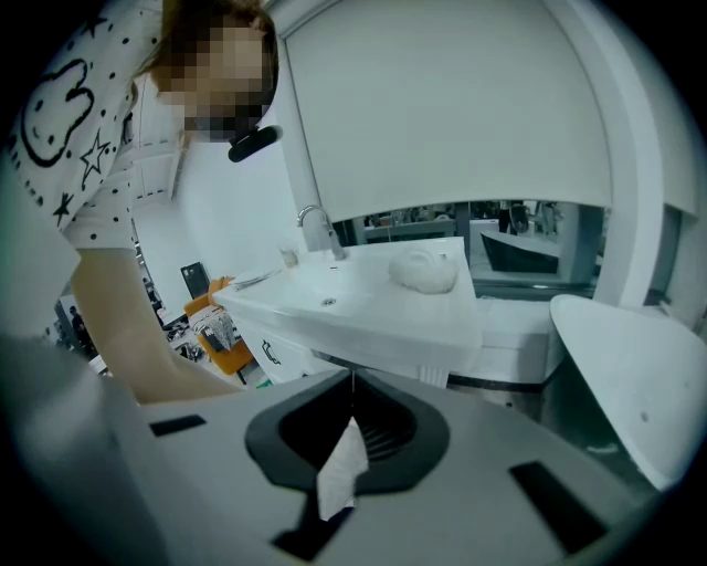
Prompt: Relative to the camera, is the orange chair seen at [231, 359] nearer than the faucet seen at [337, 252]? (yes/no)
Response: No

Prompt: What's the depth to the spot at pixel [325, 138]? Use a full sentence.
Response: From where the picture was taken, the spot at pixel [325, 138] is about 0.709 meters away.

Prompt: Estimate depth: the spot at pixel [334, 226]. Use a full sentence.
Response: The spot at pixel [334, 226] appears at a camera distance of 1.030 meters.

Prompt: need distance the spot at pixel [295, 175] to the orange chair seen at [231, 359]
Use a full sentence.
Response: The Euclidean distance from the spot at pixel [295, 175] to the orange chair seen at [231, 359] measures 1.205 meters.

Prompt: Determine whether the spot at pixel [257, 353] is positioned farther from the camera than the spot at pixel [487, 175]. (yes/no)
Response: Yes

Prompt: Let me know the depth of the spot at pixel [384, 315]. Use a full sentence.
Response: The picture puts the spot at pixel [384, 315] at a depth of 0.307 meters.

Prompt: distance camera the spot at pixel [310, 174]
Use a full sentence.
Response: Seen from the camera, the spot at pixel [310, 174] lies at a depth of 0.837 meters.

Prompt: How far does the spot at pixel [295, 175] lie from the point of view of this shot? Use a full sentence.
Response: The camera is separated from the spot at pixel [295, 175] by 0.763 meters.

